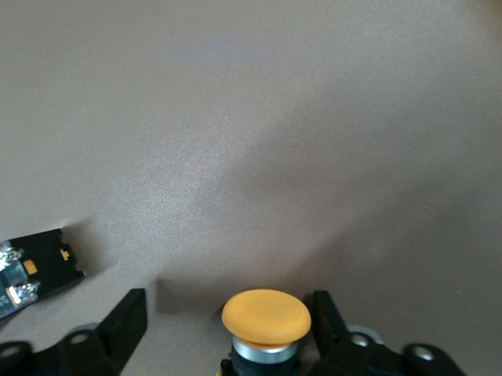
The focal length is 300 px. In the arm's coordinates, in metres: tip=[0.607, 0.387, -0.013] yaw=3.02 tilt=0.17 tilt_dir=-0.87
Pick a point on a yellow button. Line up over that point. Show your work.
Yellow button: at (259, 316)
Spot straight below the gripper: (233, 299)
Error right in the image ≈ 0.017 m
Error up in the image ≈ 0.006 m, after correcting for the viewing angle (in raw pixels, the point is below the landing spot)
Image right, in the arm's axes = (cos(yaw), sin(yaw)) = (cos(3.02), sin(3.02)) = (-0.993, 0.121)
Image up, in the arm's axes = (-sin(yaw), cos(yaw)) = (-0.121, -0.993)
Move = error right × image right + error up × image up = 0.017 × (-0.993, 0.121) + 0.006 × (-0.121, -0.993) = (-0.018, -0.004) m
New position = tip + move = (0.607, 0.387) + (-0.018, -0.004) = (0.589, 0.383) m
Distance to move = √((-0.018)² + (-0.004)²) = 0.018 m
Lined up to begin with (within 0.02 m)? 0.018 < 0.02, so yes
